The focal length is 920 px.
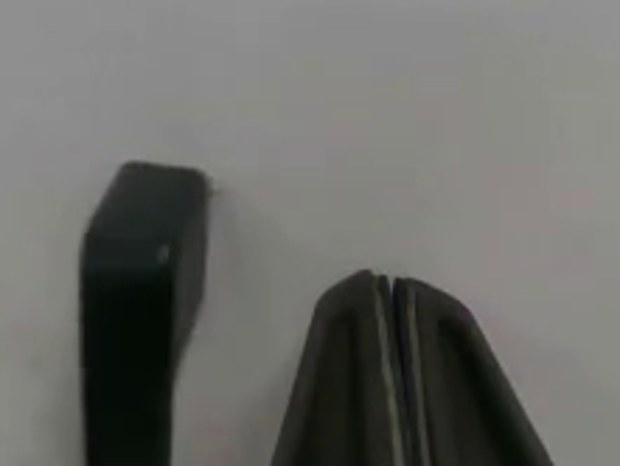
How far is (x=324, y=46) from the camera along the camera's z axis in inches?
5.13

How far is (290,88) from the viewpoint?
0.133 m

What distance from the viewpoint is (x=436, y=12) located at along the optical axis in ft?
0.420

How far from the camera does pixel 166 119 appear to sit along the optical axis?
136mm

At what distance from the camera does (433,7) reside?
5.03 inches

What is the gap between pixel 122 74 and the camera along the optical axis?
135 mm

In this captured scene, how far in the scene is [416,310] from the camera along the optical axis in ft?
0.408

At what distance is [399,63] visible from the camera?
0.428ft

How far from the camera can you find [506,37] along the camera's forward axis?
0.131 m
